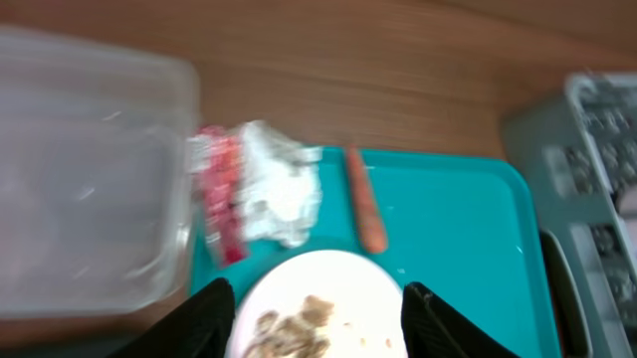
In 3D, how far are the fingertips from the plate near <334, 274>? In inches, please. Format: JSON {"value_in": 9.6}
